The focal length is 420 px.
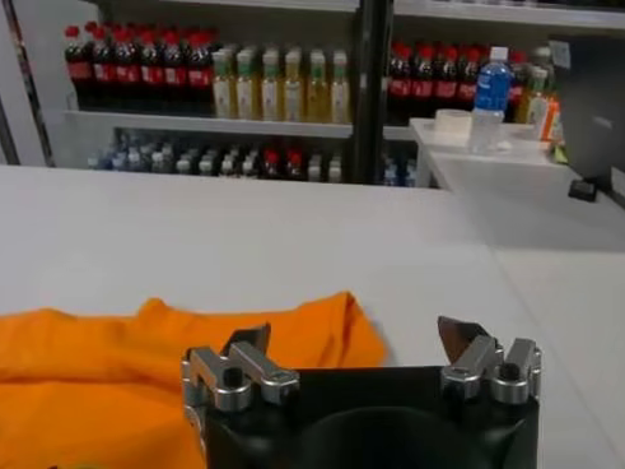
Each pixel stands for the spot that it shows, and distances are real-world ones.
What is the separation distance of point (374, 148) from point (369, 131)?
5.0 cm

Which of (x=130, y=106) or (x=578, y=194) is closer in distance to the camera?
(x=578, y=194)

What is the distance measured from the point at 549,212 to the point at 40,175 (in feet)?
2.471

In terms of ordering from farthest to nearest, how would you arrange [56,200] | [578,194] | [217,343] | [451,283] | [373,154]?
1. [373,154]
2. [578,194]
3. [56,200]
4. [451,283]
5. [217,343]

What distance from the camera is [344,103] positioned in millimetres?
1288

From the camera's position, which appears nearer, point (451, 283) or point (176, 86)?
point (451, 283)

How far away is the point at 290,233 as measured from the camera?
1.656 ft

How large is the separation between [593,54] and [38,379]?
2.371 feet

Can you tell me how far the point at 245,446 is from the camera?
0.432ft

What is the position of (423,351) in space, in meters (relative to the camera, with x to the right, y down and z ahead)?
(0.089, 0.094, 0.331)

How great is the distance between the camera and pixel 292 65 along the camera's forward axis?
4.135 ft

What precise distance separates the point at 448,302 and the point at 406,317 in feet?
0.168

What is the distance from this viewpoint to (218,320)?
35.5 cm

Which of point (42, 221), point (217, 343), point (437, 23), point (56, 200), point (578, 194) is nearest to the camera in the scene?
point (217, 343)

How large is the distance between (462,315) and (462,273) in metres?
0.073

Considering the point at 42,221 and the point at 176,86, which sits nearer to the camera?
the point at 42,221

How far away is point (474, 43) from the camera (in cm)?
128.7

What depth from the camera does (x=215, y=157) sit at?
1.462m

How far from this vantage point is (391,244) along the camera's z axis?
1.600ft

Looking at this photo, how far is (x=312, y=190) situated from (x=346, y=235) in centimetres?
14.4

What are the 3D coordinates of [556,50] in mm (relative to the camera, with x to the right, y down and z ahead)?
(408, -307, 670)

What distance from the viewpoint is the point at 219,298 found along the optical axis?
1.277 ft

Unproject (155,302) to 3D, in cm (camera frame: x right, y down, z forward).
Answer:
(-12.8, 5.6, 35.7)
